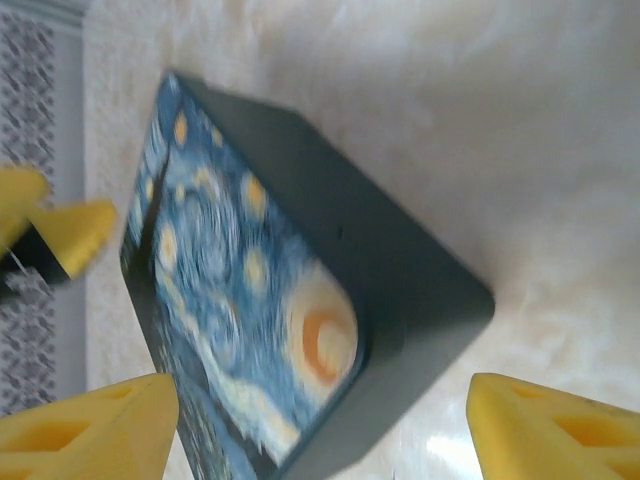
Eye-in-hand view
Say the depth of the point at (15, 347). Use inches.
24.3 inches

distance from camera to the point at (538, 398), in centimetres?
7.6 centimetres

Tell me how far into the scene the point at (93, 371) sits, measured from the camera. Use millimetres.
603 millimetres

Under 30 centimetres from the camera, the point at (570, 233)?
yep

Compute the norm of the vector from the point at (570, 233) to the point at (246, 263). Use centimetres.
10.8 centimetres

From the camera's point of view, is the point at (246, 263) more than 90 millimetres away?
yep

